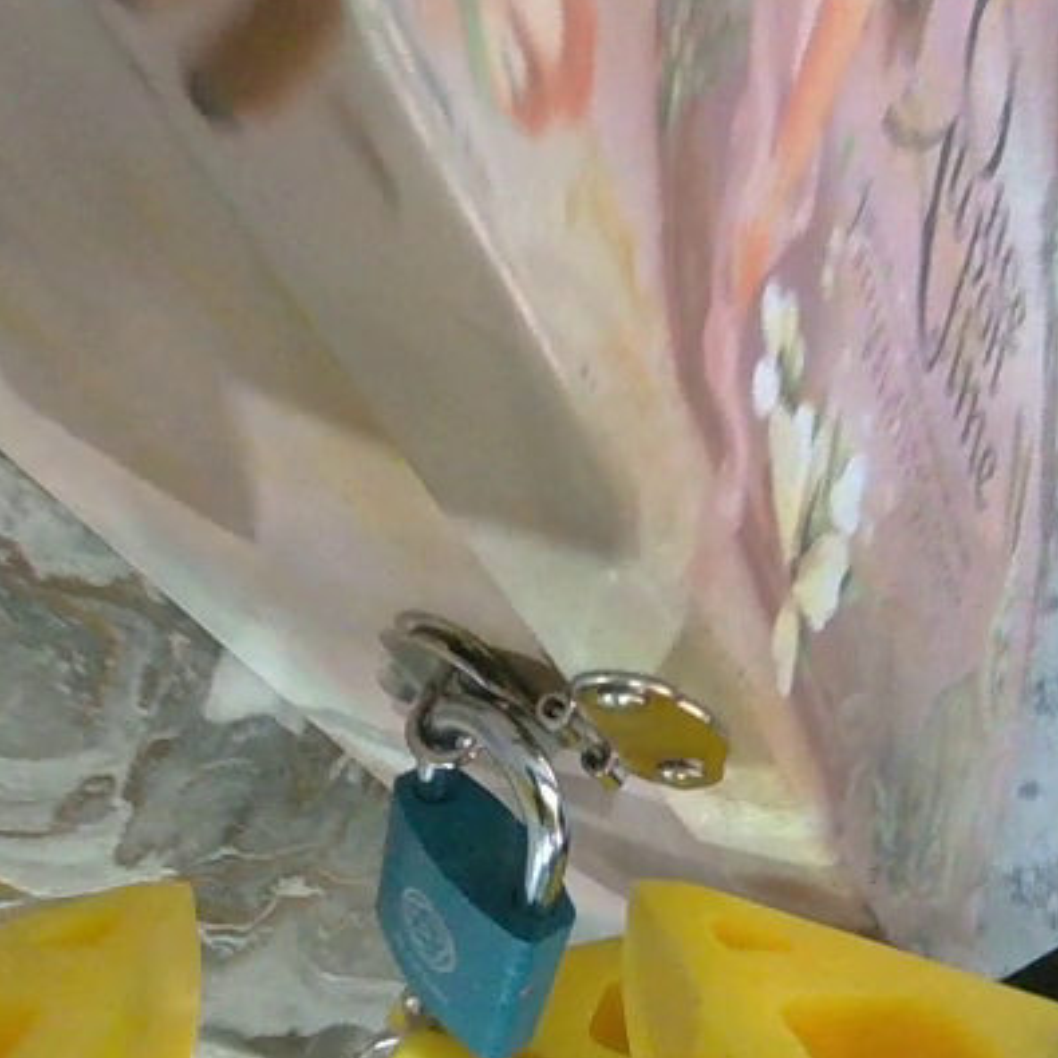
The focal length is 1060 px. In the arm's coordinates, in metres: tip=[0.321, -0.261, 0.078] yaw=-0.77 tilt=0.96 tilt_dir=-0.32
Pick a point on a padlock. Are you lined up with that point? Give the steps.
Padlock: at (475, 912)
Spot straight below the gripper: (16, 799)
Offset right in the image ≈ 0.015 m
Offset up in the image ≈ -0.004 m
Image right, in the arm's axes = (cos(yaw), sin(yaw)) = (cos(-0.77), sin(-0.77)) = (0.718, -0.696)
Image up, in the arm's axes = (-sin(yaw), cos(yaw)) = (0.696, 0.718)
Move = offset right * image right + offset up * image up = 0.015 * (0.718, -0.696) + (-0.004) * (0.696, 0.718) = (0.008, -0.013) m
New position = tip + move = (0.321, -0.261) + (0.008, -0.013) = (0.329, -0.274) m
Length of the move = sqrt(0.008^2 + (-0.013)^2) = 0.015 m
Lined up (within 0.02 m)? 0.015 < 0.02, so yes
